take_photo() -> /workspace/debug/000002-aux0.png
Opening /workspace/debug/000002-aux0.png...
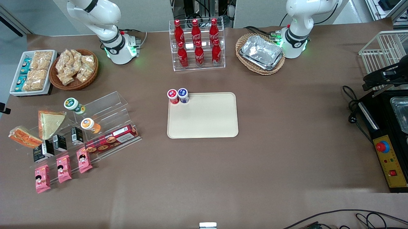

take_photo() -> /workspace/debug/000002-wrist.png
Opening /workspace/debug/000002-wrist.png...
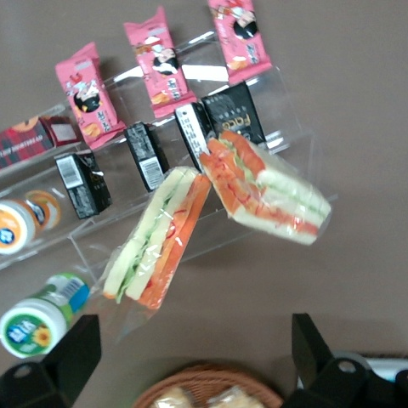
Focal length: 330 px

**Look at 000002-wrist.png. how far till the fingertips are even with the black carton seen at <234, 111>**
0.223 m.

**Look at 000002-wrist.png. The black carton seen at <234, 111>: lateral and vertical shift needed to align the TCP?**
The offset is 0.025 m right and 0.128 m up.

